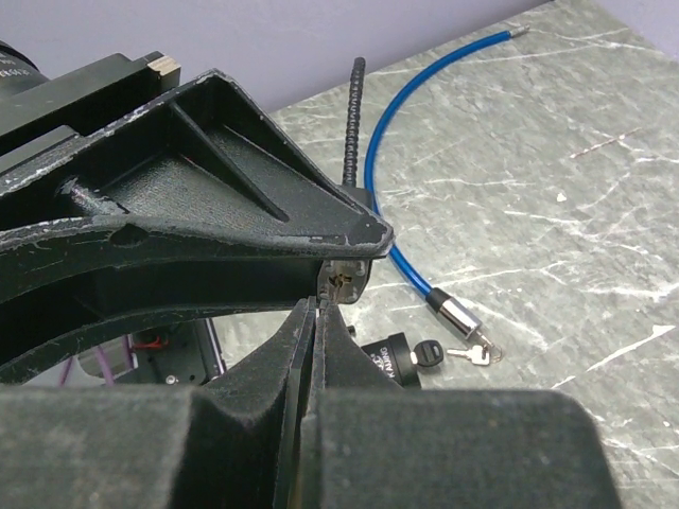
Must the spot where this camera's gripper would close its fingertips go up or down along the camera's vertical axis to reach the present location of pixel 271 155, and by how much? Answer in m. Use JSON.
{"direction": "up", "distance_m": 0.052}

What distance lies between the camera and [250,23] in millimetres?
600

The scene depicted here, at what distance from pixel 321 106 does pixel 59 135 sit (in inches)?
23.45

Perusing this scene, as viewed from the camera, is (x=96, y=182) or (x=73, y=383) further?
(x=73, y=383)

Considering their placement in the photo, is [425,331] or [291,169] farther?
[425,331]

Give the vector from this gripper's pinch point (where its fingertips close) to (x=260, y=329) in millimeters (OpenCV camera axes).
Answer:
(-81, 65, 365)

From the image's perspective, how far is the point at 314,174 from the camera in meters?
0.154

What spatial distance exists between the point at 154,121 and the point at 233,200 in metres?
0.032

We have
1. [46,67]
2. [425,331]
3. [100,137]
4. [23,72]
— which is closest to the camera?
[100,137]

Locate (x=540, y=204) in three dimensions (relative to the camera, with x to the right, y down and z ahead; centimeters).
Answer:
(23.9, -6.0, 54.7)

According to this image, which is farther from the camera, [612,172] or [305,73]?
[305,73]

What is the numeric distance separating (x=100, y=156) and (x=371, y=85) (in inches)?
24.38

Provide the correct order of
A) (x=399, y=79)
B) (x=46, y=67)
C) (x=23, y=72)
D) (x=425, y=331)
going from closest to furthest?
(x=23, y=72)
(x=425, y=331)
(x=46, y=67)
(x=399, y=79)

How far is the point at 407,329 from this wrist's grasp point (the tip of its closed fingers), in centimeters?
35.6

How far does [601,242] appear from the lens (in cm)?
51.3

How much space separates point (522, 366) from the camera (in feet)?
1.498

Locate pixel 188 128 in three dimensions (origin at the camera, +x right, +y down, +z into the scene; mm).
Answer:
(-45, -38, 137)

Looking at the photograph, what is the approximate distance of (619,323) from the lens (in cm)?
46.5

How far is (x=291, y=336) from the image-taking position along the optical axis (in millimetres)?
108

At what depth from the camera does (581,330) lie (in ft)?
1.532

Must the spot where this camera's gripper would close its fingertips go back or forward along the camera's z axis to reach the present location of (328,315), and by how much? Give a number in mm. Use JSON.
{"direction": "back", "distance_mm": 24}

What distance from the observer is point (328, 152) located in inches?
24.87

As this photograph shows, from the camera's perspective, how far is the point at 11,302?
13.3 centimetres

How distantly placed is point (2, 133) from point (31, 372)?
0.249ft

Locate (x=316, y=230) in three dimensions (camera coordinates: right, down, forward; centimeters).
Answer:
(-0.7, -0.7, 14.3)

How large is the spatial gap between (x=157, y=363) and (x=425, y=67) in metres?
0.551

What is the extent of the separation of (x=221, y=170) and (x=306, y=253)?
0.120ft
